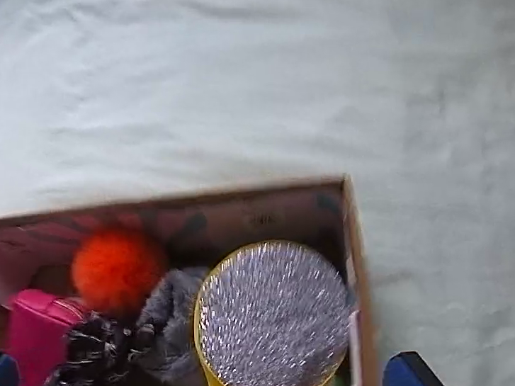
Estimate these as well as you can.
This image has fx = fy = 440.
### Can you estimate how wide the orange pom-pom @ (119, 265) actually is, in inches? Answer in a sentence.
To fit around the orange pom-pom @ (119, 265), the fingers should spread 2.5 in.

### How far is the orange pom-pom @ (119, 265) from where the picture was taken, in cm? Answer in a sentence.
Seen from the camera, the orange pom-pom @ (119, 265) lies at a depth of 30.6 cm.

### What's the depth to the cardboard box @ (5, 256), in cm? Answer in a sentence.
The cardboard box @ (5, 256) has a depth from the camera of 37.2 cm.

